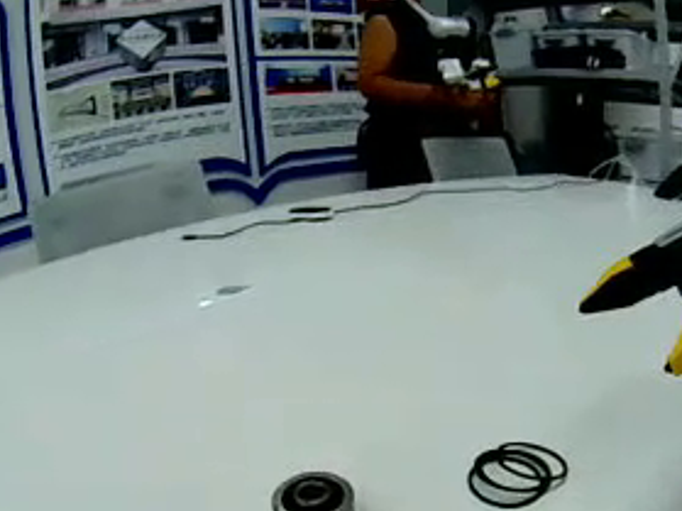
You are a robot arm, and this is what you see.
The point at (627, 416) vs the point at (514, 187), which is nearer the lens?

the point at (627, 416)

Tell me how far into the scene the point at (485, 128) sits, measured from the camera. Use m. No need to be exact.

1.8 m

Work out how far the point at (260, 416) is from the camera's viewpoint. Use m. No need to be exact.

0.3 m

